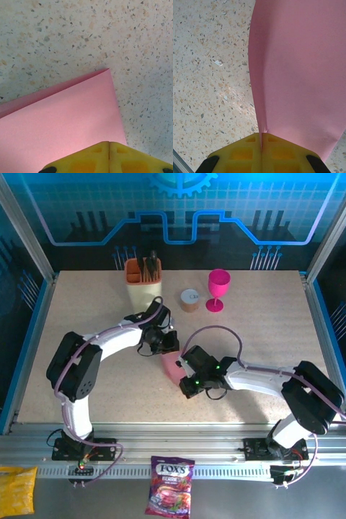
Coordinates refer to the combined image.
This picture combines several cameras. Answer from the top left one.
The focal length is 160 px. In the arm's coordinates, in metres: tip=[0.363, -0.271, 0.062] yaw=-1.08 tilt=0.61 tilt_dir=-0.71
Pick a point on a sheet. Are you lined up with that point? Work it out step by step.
Sheet: at (73, 120)
Where the gripper would land if lowered vertically: (75, 119)
Gap right in the image ≈ -0.002 m
Gap up in the image ≈ -0.001 m
Image right, in the arm's axes = (cos(yaw), sin(yaw)) = (cos(-1.08), sin(-1.08)) = (0.471, -0.882)
Image up, in the arm's axes = (-sin(yaw), cos(yaw)) = (0.882, 0.471)
Move = gap right × image right + gap up × image up = -0.002 × (0.471, -0.882) + (-0.001) × (0.882, 0.471) = (-0.002, 0.001) m
Goal = tip + move = (0.363, -0.271) + (-0.002, 0.001) = (0.361, -0.270) m
Distance to move = √((-0.002)² + 0.001²) = 0.002 m
Lined up (within 0.02 m)? 0.002 < 0.02, so yes
